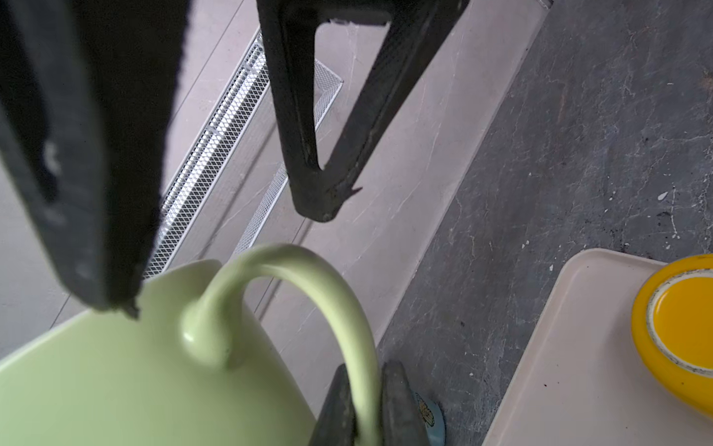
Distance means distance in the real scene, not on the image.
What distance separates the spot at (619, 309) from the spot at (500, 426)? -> 6.2 in
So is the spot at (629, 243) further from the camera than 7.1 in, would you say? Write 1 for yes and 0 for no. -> 1
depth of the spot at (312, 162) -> 4.3 in
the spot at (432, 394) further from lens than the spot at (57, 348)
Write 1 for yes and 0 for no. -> 1
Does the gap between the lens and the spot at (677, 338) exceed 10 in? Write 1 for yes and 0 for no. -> 0
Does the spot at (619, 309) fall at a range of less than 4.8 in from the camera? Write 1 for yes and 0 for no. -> 0
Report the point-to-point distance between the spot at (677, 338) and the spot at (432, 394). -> 13.0 in
